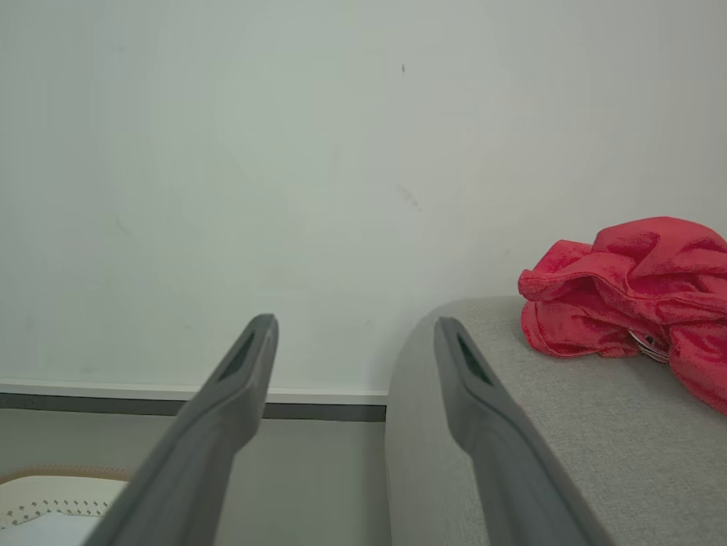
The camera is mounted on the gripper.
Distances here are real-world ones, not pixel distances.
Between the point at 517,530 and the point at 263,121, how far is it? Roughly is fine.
568 mm
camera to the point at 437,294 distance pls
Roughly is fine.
649 mm
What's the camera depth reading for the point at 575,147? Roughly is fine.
561 mm
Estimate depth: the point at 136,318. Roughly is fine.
663 mm
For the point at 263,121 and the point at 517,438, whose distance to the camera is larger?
the point at 263,121
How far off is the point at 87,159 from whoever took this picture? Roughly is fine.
562 mm
